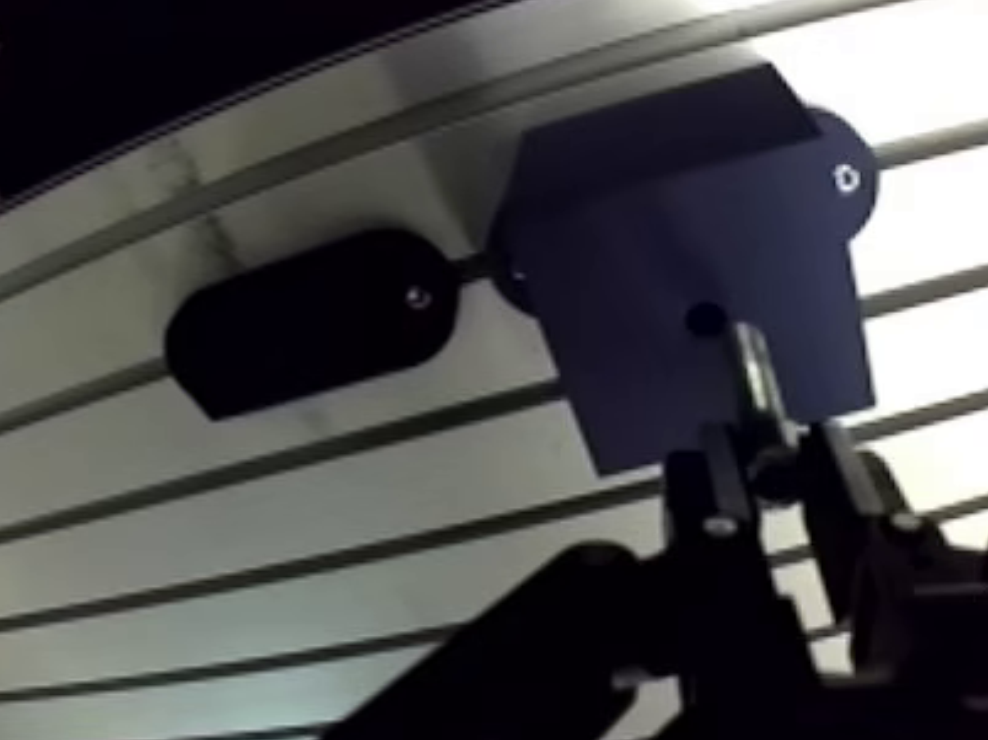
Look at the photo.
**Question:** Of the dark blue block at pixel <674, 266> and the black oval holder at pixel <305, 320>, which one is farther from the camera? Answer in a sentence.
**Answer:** Between the black oval holder at pixel <305, 320> and the dark blue block at pixel <674, 266>, the one lying at greater depth is the black oval holder.

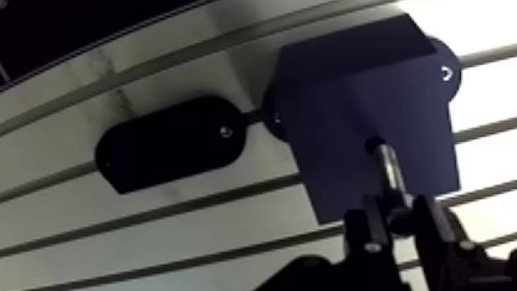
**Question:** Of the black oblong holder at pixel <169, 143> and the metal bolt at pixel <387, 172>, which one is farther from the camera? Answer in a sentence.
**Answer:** Between the metal bolt at pixel <387, 172> and the black oblong holder at pixel <169, 143>, the one lying at greater depth is the black oblong holder.

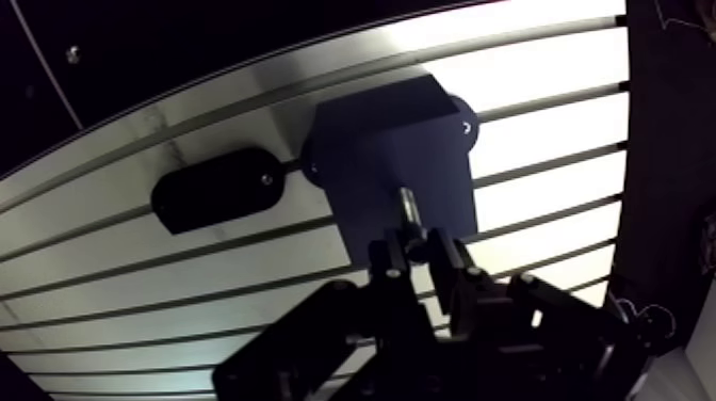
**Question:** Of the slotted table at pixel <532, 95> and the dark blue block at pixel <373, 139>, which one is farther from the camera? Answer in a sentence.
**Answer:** Between the dark blue block at pixel <373, 139> and the slotted table at pixel <532, 95>, the one lying at greater depth is the slotted table.

